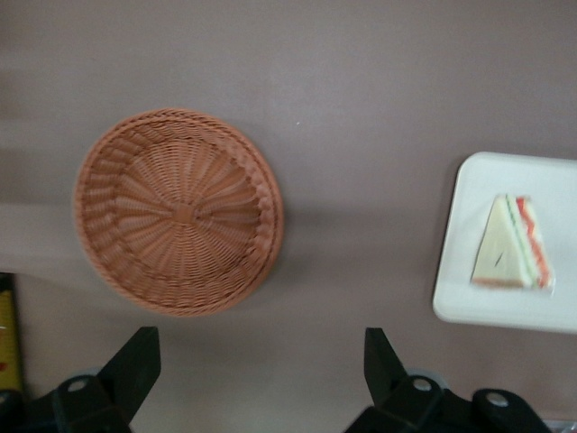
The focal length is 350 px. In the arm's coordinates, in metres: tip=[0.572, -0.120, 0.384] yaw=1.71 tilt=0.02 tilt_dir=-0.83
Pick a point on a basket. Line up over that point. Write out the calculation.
Basket: at (178, 203)
Going straight down, the gripper lands at: (286, 211)
Gap right in the image ≈ -0.161 m
Gap up in the image ≈ 0.014 m
Image right, in the arm's axes = (cos(yaw), sin(yaw)) = (cos(1.71), sin(1.71)) = (-0.139, 0.990)
Image up, in the arm's axes = (-sin(yaw), cos(yaw)) = (-0.990, -0.139)
Move = gap right × image right + gap up × image up = -0.161 × (-0.139, 0.990) + 0.014 × (-0.990, -0.139) = (0.009, -0.161) m
Target = tip + move = (0.572, -0.120) + (0.009, -0.161) = (0.581, -0.281) m
Length of the move = √(0.009² + (-0.161)²) = 0.161 m
Lined up already (within 0.02 m)? 0.161 ≥ 0.02, so no
